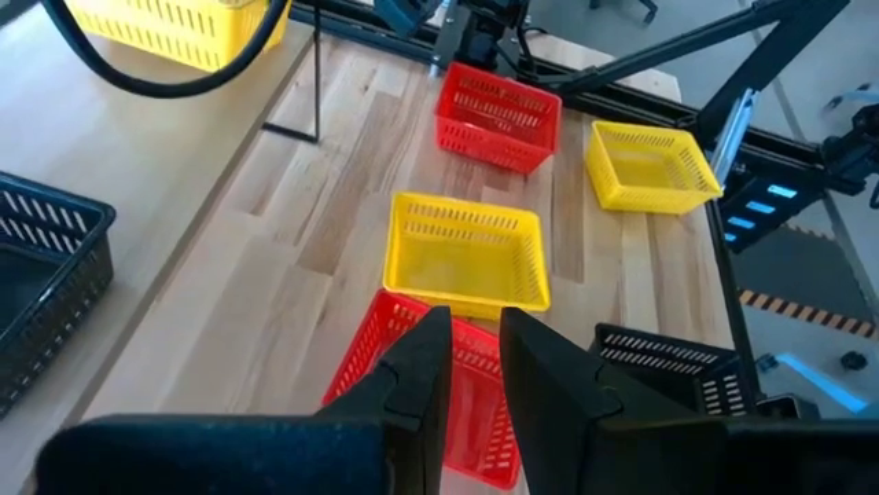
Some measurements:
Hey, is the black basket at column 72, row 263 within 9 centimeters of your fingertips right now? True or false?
false
